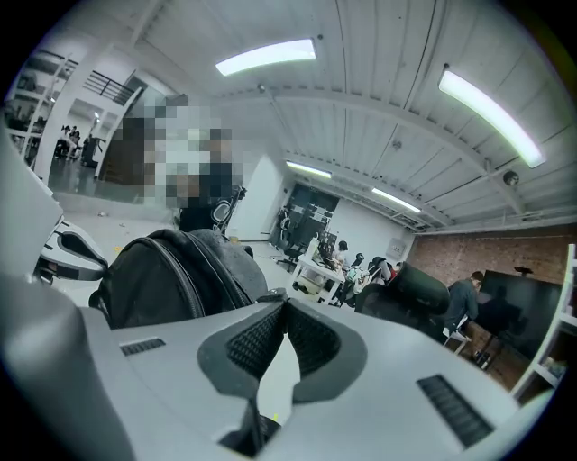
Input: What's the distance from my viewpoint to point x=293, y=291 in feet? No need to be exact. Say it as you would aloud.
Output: eight feet
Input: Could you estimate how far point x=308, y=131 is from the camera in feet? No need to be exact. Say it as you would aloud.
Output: eight feet
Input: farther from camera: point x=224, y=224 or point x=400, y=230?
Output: point x=400, y=230
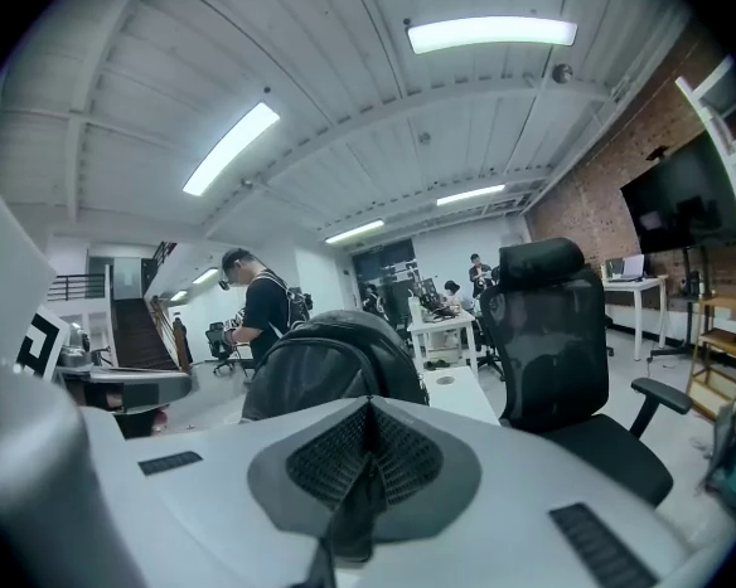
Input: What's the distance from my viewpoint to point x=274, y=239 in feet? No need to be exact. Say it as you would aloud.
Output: eleven feet
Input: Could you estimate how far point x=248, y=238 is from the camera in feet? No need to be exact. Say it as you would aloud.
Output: eleven feet
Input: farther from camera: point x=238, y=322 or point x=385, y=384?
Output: point x=238, y=322
